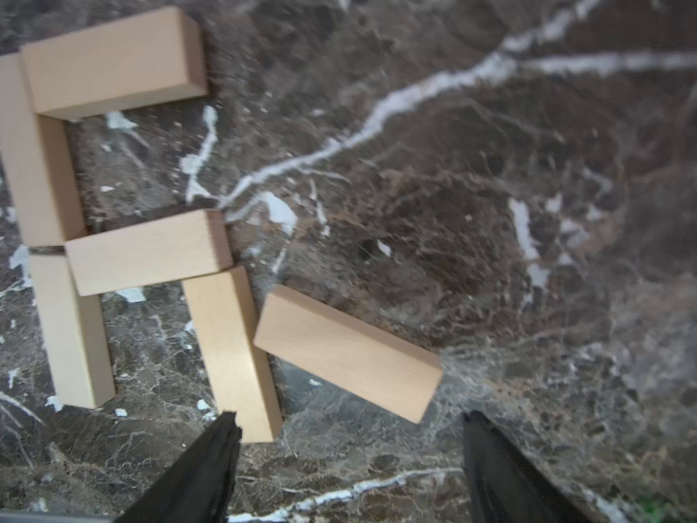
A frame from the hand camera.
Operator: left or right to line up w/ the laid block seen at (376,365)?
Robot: Right
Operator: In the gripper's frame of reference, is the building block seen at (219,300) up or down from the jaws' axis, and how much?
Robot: Up 0.006 m
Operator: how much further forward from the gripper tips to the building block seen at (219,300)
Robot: 0.061 m
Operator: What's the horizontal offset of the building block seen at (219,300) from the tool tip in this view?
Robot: Left 0.066 m
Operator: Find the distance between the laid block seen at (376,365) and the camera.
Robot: 0.139 m
